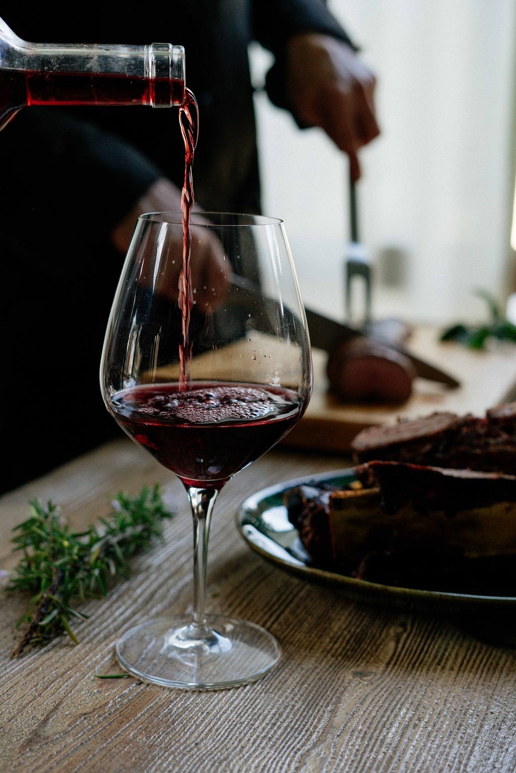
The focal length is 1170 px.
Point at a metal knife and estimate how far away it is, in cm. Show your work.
Position in the image: (326, 329)
Opposite edges: (230, 286), (459, 383)
Apparent size = √((459 − 230)² + (383 − 286)²) = 249 px
Real size ≈ 21.8 cm
Depth = focal length × real size / apparent size = 1170 × 21.8 / 249 = 102.4 cm
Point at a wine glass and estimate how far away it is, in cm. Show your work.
Position in the image: (205, 402)
Opposite edges: (197, 688), (212, 212)
Apparent size = √((212 − 197)² + (688 − 212)²) = 476 px
Real size ≈ 22.2 cm
Depth = focal length × real size / apparent size = 1170 × 22.2 / 476 = 54.6 cm
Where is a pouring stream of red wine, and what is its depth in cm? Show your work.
Position in the image: (186, 209)
Opposite edges: (183, 388), (188, 89)
Apparent size = √((188 − 183)² + (388 − 89)²) = 299 px
Real size ≈ 14.0 cm
Depth = focal length × real size / apparent size = 1170 × 14.0 / 299 = 54.8 cm
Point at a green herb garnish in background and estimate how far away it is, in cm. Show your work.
Position in the image: (78, 560)
Opposite edges: (13, 652), (158, 490)
Apparent size = √((158 − 13)² + (652 − 490)²) = 217 px
Real size ≈ 11.8 cm
Depth = focal length × real size / apparent size = 1170 × 11.8 / 217 = 63.6 cm
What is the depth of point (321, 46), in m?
1.00
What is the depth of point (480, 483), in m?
0.58
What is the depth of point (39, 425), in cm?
86.8
